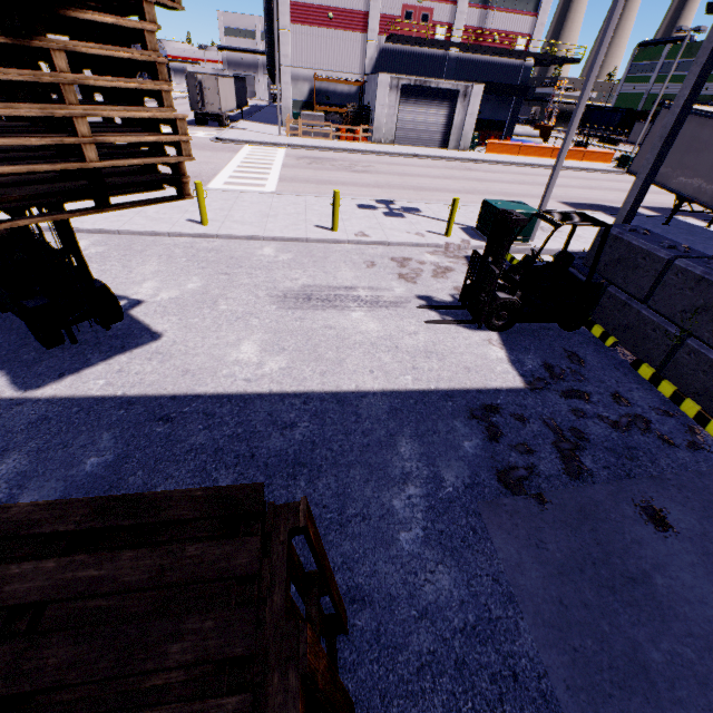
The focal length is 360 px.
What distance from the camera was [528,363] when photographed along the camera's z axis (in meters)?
6.57

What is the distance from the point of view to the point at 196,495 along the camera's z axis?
193cm

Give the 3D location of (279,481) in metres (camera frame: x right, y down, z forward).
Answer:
(-0.91, 1.47, 4.20)

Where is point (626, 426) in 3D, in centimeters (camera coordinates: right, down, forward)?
(414, 107, 546)

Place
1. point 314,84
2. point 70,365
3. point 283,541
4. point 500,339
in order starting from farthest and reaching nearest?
point 314,84
point 500,339
point 70,365
point 283,541

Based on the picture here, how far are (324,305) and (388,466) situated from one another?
13.7ft

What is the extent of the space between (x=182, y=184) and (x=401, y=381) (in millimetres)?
4049

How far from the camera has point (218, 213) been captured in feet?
38.5

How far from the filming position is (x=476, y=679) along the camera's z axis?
291cm

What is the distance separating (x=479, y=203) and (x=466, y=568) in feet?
57.3

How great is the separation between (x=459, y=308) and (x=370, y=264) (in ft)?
9.80

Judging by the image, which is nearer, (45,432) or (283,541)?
(283,541)

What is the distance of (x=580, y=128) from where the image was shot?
7781cm

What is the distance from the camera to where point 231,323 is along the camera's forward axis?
680cm

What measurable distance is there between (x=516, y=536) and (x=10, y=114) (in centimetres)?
590

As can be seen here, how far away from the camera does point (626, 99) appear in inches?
2849

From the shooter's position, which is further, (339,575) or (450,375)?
(450,375)

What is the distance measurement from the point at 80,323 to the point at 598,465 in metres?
8.61

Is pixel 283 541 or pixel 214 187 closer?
pixel 283 541

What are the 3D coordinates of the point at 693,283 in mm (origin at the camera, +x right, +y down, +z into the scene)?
(5672, -1228, 6000)

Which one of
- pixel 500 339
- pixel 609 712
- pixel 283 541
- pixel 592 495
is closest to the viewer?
pixel 283 541

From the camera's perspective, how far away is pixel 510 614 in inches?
130

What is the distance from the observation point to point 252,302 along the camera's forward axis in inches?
296
